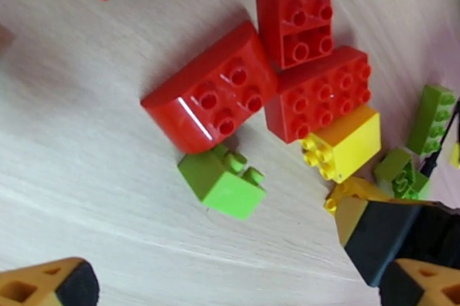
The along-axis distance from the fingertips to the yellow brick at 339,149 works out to 0.094 metres.
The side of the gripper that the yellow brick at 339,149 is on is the right.
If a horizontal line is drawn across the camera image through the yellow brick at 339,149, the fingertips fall below it.
